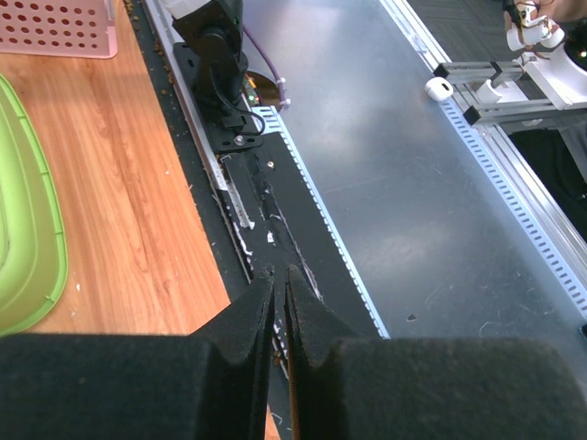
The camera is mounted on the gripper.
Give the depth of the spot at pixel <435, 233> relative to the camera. 549 millimetres
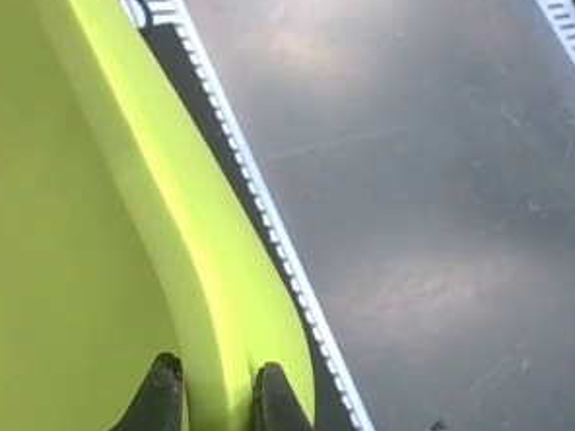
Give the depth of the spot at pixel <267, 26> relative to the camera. 562 millimetres
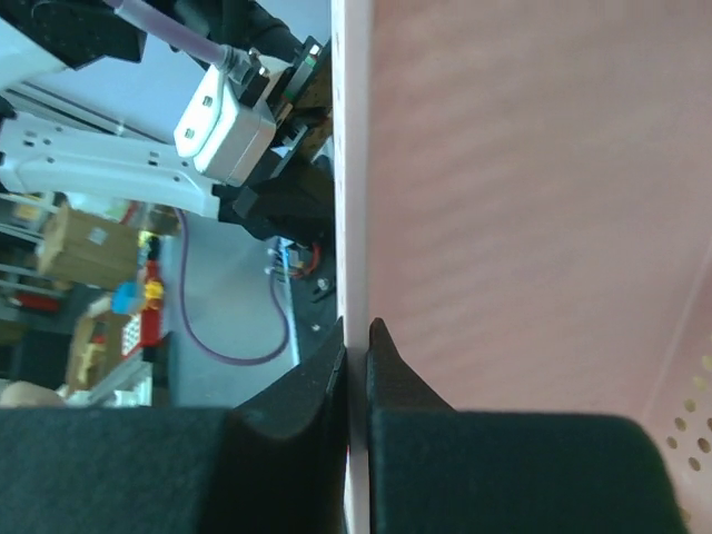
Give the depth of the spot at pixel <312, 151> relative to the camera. 359 millimetres
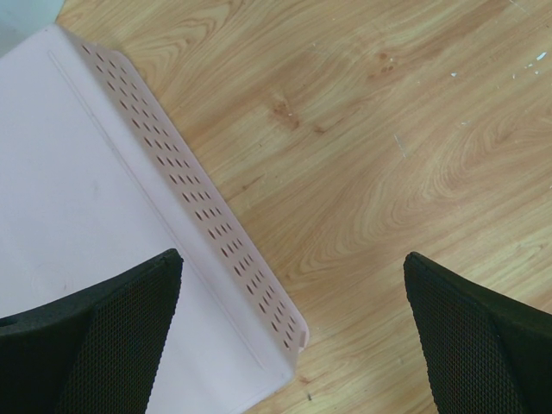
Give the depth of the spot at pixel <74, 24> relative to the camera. 316 millimetres
